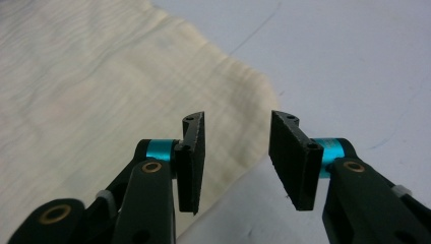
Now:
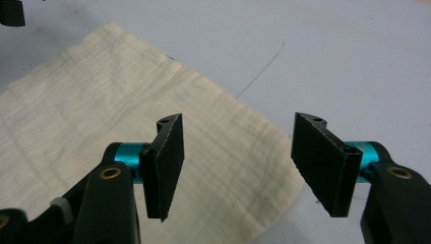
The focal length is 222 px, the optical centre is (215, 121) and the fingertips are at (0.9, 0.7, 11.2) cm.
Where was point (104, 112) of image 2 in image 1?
[81, 57]
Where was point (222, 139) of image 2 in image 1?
[205, 88]
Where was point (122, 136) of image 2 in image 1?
[102, 82]
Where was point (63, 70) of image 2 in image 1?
[31, 9]
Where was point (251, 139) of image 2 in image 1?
[232, 86]
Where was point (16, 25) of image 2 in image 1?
out of view
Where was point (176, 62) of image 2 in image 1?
[162, 10]
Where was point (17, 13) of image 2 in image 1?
out of view
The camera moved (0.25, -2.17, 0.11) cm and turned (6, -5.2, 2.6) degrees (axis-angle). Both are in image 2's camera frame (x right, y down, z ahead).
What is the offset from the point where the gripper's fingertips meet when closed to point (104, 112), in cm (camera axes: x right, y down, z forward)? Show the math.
Match in image 1: (81, 57)
Lens distortion: small
Without the rotation = (81, 57) rotated by (-6, 5.2, -2.6) degrees = (108, 89)
Disparity in y = 89 − 112 = -23 px
Pixels from centre = 89 − 121 = -32 px
Depth = (focal length × move down − pixels from centre × move ahead) / disparity = (222 × (-2.17) − (-32) × 0.11) / (-23) = (-481.74 − (-3.52)) / (-23) = -478.22 / (-23) = 20.8 cm
Right of the camera = (x − centre x) × depth / focal length = (104 − 215) × 20.8 / 222 = -10.4 cm
Down from the camera = (y − centre y) × depth / focal length = (112 − 121) × 20.8 / 222 = -0.8 cm
Offset = (right, down, depth) − fingertips = (-10.4, -0.8, 20.8) − (0.9, 0.7, 11.2) = (-11.3, -1.5, 9.6) cm
Is that point where the fingertips would close? no
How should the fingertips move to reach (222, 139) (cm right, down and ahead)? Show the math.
Match in image 1: (205, 88)
Lens distortion: small
Without the rotation = (205, 88) rotated by (-6, 5.2, -2.6) degrees = (224, 112)
Disparity in y = 112 − 139 = -27 px
Pixels from centre = 112 − 121 = -9 px
Depth = (focal length × move down − pixels from centre × move ahead) / disparity = (222 × (-2.17) − (-9) × 0.11) / (-27) = (-481.74 − (-0.99)) / (-27) = -480.75 / (-27) = 17.8 cm
Right of the camera = (x − centre x) × depth / focal length = (222 − 215) × 17.8 / 222 = 0.6 cm
Down from the camera = (y − centre y) × depth / focal length = (139 − 121) × 17.8 / 222 = 1.4 cm
Offset = (right, down, depth) − fingertips = (0.6, 1.4, 17.8) − (0.9, 0.7, 11.2) = (-0.3, 0.7, 6.6) cm
Is that point where the fingertips would close? no
